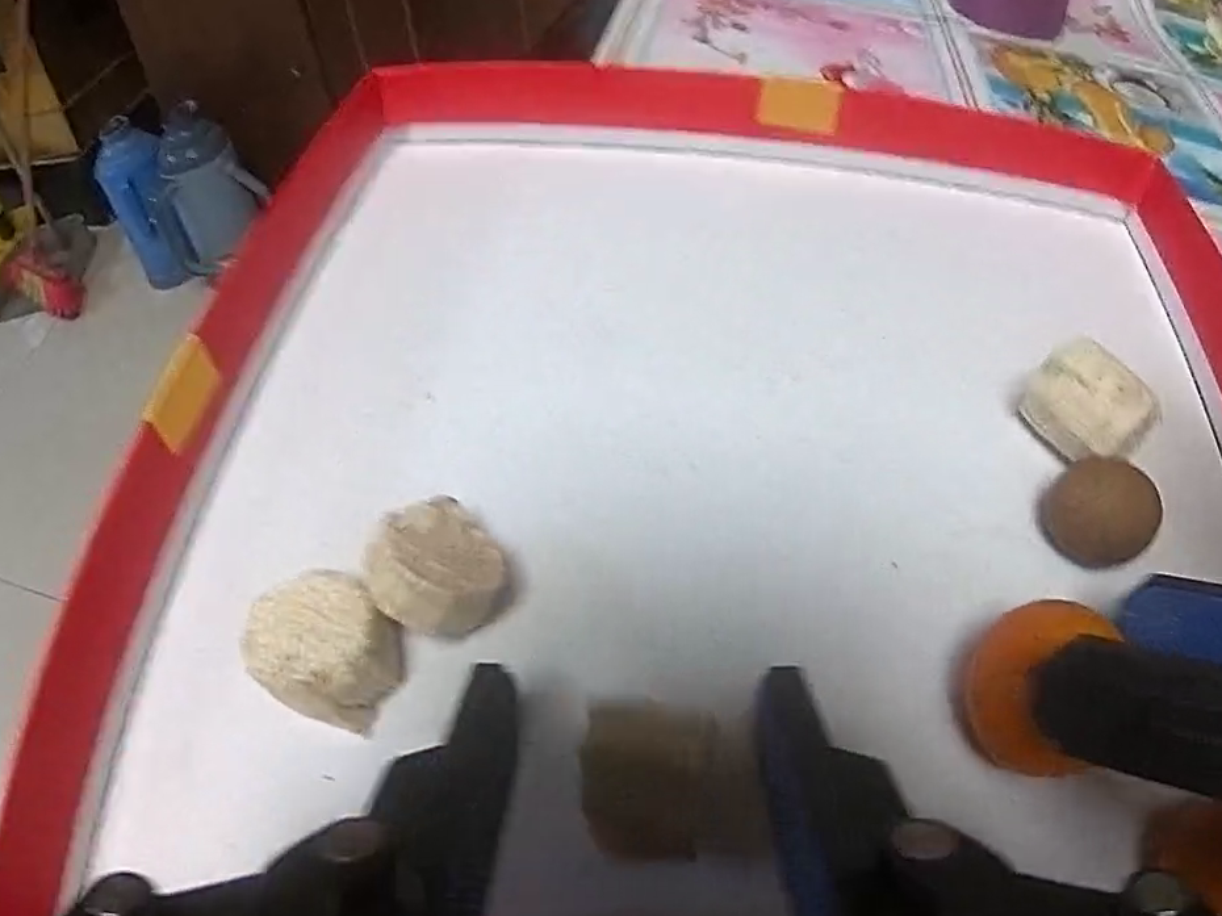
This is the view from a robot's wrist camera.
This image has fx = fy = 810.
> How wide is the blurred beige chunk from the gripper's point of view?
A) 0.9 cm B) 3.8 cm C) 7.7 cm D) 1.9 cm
D)
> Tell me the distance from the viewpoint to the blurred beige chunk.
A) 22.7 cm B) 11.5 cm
B)
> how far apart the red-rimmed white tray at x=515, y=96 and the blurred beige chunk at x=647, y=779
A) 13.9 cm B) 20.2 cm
B)
